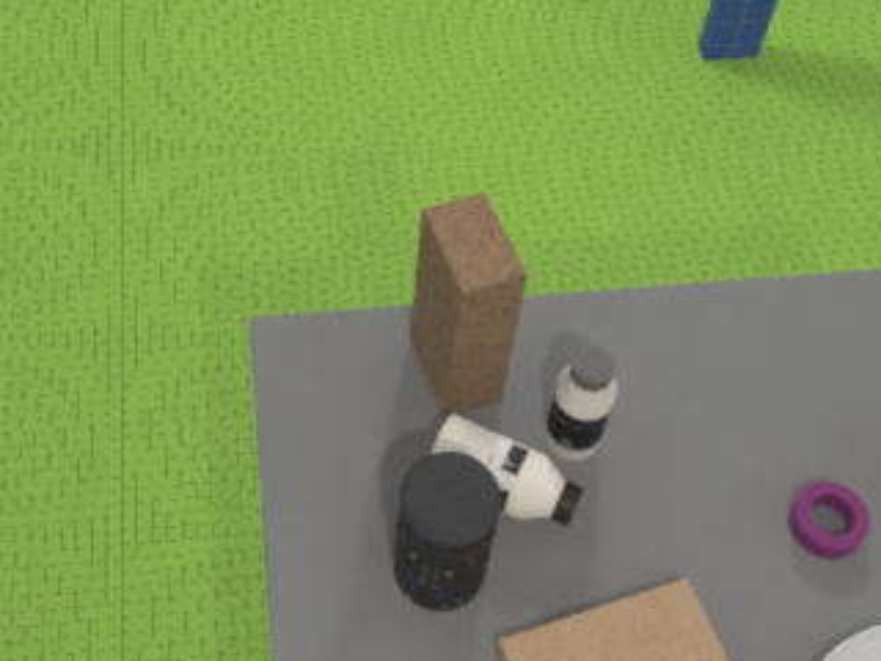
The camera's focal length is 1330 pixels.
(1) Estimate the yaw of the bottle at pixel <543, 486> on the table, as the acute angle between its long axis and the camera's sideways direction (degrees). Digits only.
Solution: 25
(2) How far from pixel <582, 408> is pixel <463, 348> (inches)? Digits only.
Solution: 4
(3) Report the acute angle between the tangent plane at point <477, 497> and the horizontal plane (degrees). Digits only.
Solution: 0
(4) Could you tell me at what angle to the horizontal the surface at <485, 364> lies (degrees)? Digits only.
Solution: 90
